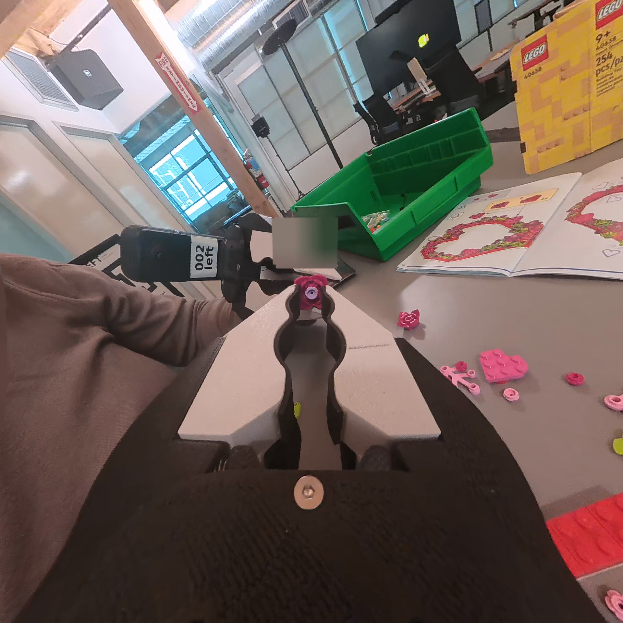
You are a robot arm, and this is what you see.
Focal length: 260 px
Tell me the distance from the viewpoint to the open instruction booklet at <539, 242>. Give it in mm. 239 mm.
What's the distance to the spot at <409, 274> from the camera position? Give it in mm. 320 mm.
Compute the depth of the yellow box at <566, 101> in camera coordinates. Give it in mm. 282 mm.
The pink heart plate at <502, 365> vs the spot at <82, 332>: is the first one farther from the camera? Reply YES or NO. NO.
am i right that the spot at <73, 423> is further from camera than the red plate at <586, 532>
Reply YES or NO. YES.
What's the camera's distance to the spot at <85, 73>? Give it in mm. 2971 mm.
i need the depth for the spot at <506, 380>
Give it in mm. 168 mm.
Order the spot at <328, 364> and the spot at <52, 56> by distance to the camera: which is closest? The spot at <328, 364>.
